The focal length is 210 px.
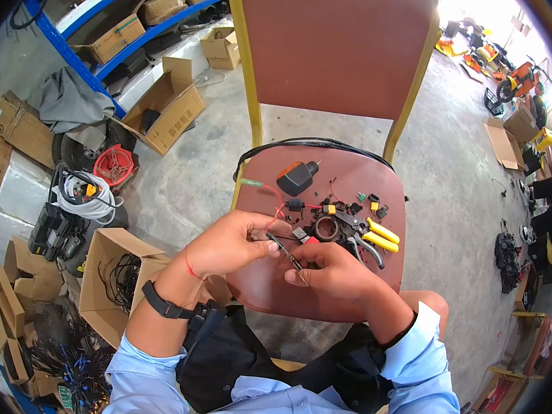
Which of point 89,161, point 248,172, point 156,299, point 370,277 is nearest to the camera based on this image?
point 156,299

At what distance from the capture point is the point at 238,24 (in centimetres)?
28.4

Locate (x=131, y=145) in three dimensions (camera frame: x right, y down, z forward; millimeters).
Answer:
(-854, -371, 1008)

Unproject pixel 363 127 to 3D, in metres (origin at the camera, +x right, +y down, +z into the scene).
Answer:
(0.473, -0.425, 1.012)

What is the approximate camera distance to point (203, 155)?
1.012m

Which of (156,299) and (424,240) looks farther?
(424,240)

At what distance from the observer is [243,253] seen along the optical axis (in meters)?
0.252

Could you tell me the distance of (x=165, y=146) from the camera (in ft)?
3.251

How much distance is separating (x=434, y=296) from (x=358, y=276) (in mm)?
226

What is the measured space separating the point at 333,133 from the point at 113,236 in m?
1.102

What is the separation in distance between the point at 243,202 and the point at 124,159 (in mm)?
986

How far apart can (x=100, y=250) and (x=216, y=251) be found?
2.556ft

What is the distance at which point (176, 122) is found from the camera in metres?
0.969

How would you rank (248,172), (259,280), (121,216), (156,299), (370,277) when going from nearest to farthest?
(156,299), (370,277), (259,280), (248,172), (121,216)

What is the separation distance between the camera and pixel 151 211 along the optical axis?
944mm

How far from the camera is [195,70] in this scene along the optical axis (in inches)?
46.11

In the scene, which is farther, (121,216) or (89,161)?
(89,161)

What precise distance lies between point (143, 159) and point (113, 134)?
25.9 cm

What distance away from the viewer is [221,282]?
19.11 inches

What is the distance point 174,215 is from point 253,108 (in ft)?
2.253

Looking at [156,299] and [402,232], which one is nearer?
[156,299]

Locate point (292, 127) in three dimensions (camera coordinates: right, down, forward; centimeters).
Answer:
(8.4, -40.3, 102.3)

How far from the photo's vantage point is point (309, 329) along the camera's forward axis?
751 millimetres
